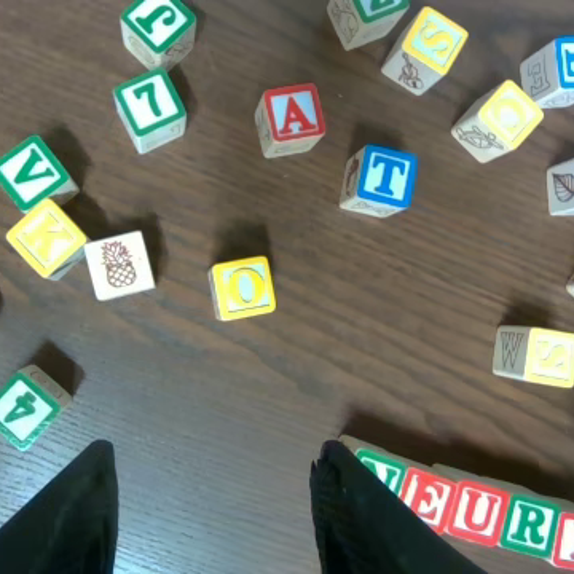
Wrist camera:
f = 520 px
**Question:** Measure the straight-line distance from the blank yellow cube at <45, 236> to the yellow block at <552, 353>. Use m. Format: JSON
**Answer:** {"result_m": 0.281}

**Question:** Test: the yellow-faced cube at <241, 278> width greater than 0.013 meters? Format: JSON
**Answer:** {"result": true}

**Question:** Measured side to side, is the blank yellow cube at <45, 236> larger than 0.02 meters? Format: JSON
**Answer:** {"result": true}

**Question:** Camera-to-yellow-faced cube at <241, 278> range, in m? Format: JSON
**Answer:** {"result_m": 0.271}

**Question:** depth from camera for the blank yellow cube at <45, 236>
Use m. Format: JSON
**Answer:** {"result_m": 0.263}

